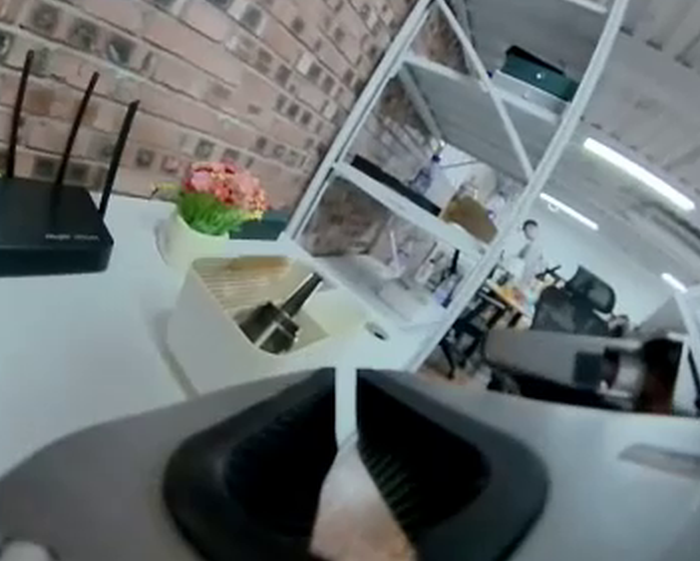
depth of pixel (190, 86) (cm)	46.1
pixel (533, 386) depth estimate (cm)	16.7
pixel (66, 152) z distance from camera (cm)	32.3
farther-by pixel (280, 84) vs pixel (238, 82) (cm)	8.2
